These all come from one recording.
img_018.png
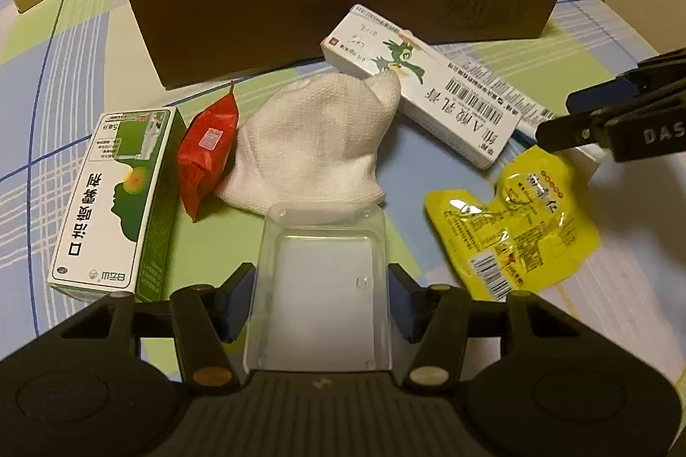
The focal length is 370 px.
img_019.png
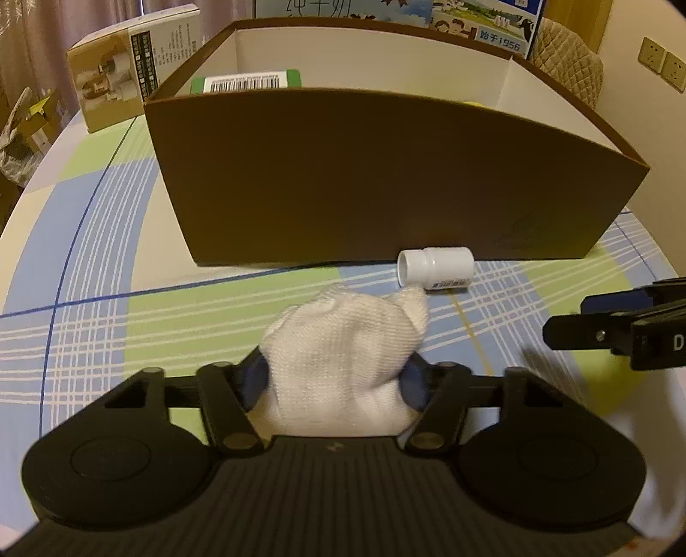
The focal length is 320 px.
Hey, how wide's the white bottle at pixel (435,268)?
2.8 centimeters
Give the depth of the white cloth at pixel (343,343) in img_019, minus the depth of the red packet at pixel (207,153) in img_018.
-5.9 centimeters
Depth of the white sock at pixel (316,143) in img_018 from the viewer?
18.0 centimeters
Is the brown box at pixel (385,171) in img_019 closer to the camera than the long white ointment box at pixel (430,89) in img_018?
yes
